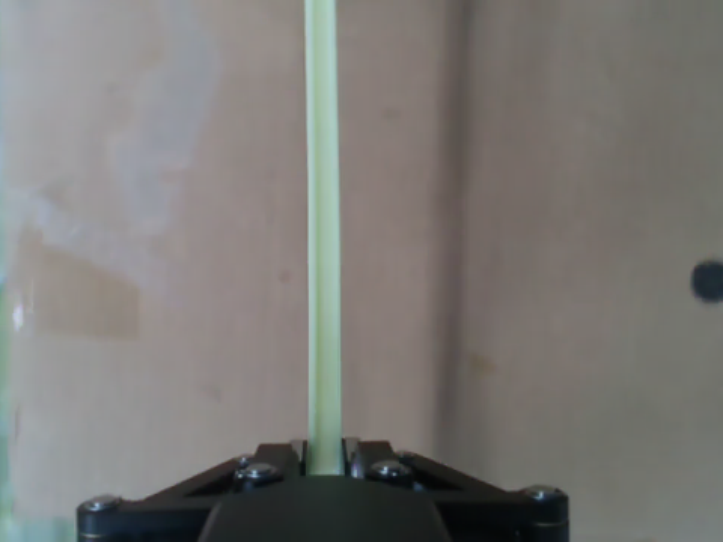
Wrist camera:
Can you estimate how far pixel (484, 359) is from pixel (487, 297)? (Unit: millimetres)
32
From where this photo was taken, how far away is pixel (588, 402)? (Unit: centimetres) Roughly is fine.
36
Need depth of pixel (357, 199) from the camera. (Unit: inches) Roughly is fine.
13
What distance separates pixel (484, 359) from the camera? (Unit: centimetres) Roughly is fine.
35
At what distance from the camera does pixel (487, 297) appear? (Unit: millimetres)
343
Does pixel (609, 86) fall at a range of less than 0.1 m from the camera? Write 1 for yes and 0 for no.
0
